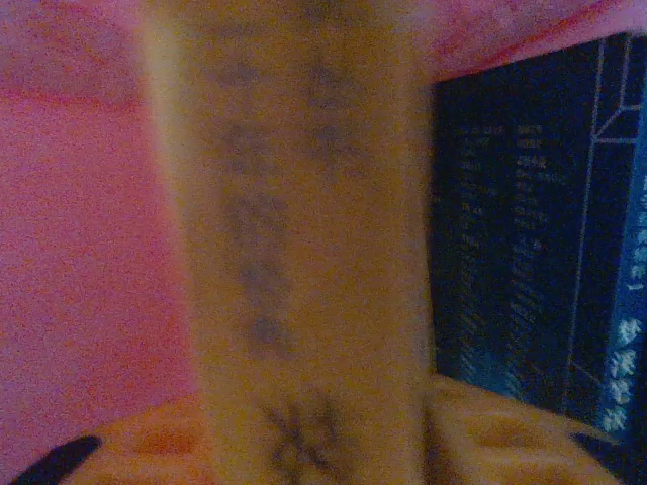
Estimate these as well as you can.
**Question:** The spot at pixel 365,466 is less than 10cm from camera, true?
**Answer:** yep

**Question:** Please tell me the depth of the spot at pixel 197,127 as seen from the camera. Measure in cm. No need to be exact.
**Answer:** about 5cm

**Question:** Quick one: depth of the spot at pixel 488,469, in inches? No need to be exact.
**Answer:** about 2in

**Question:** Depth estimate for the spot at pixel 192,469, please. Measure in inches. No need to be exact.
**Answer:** about 2in

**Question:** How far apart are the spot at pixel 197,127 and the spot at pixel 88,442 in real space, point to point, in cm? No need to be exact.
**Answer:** about 5cm

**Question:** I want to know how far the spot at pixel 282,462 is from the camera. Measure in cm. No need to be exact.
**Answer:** about 6cm

